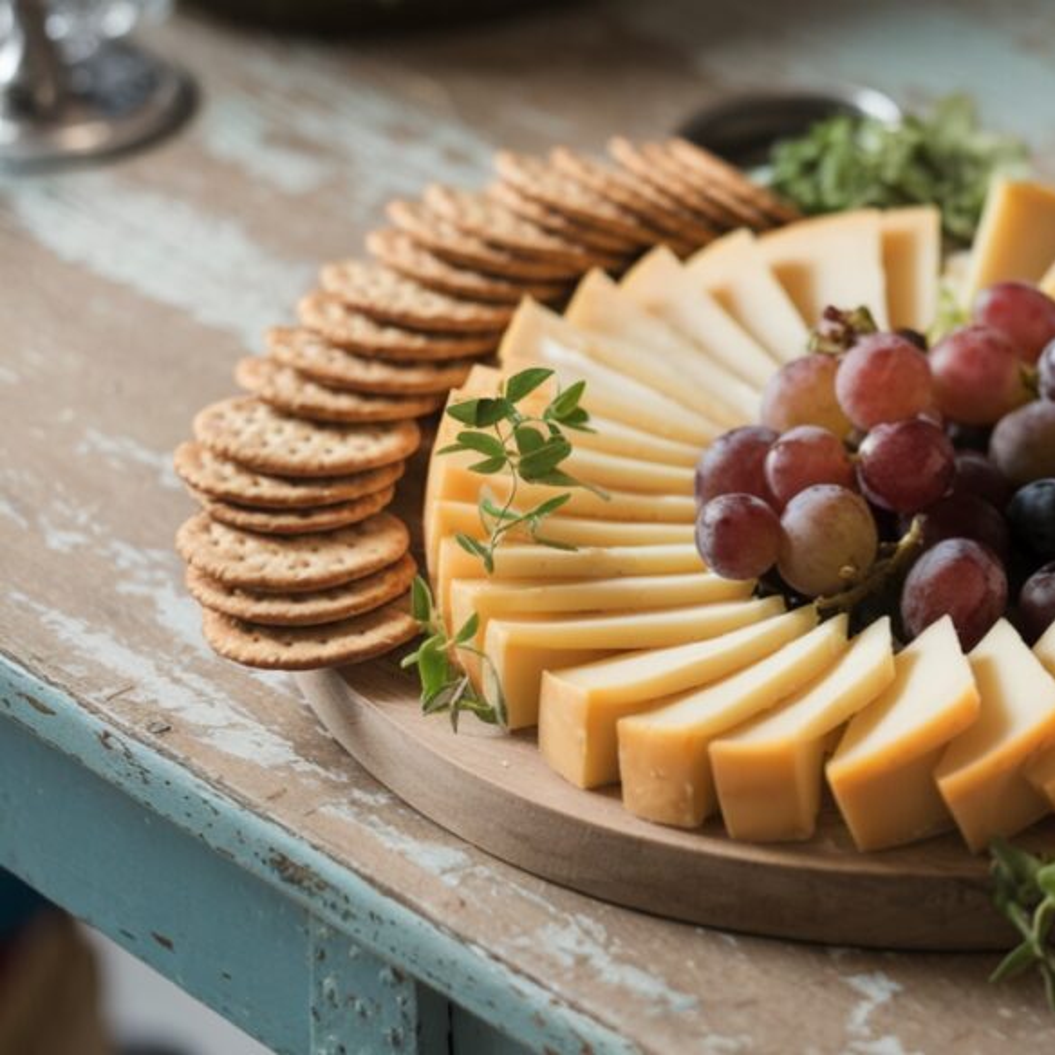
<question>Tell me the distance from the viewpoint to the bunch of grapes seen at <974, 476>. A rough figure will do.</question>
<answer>approximately 94 centimeters</answer>
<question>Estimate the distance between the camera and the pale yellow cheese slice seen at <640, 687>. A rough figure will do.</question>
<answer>approximately 86 centimeters</answer>
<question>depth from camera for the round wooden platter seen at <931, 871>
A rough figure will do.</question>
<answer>approximately 84 centimeters</answer>
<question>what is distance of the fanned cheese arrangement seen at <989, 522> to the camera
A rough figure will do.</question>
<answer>approximately 92 centimeters</answer>
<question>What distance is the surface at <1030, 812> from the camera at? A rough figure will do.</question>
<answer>approximately 85 centimeters</answer>
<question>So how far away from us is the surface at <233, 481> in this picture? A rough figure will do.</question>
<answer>approximately 96 centimeters</answer>
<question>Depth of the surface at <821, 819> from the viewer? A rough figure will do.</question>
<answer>approximately 86 centimeters</answer>
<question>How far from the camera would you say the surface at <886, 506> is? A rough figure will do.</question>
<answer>approximately 92 centimeters</answer>
